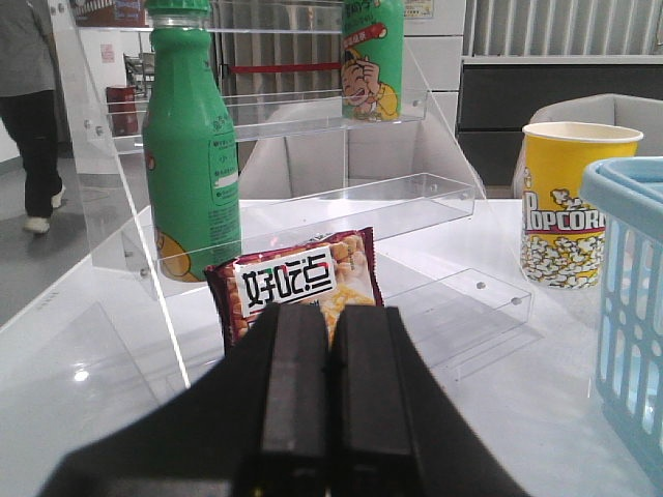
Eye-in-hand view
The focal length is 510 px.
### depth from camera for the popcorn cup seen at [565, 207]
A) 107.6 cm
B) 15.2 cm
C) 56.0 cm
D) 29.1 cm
C

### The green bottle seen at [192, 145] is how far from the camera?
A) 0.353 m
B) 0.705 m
A

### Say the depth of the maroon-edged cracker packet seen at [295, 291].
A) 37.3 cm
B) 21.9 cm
A

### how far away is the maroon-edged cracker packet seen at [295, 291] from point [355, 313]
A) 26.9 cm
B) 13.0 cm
A

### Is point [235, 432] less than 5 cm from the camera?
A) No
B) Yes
A

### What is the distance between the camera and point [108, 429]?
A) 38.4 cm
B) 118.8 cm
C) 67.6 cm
A

